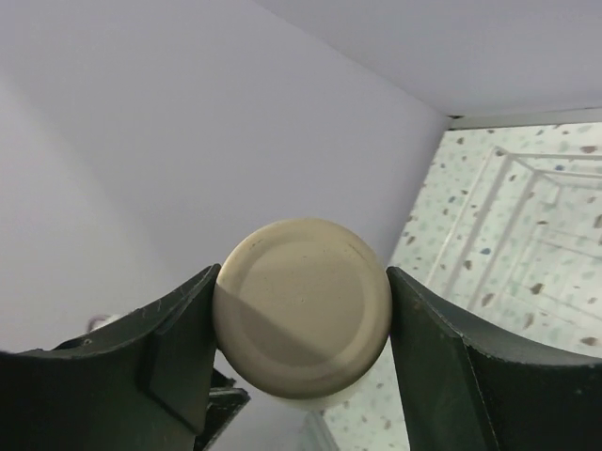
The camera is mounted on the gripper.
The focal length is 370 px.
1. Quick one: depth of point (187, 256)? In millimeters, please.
726
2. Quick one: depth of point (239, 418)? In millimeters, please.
844
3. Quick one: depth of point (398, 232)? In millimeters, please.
853
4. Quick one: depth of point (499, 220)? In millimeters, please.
588
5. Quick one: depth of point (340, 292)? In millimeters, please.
119
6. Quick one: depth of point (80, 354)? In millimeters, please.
61
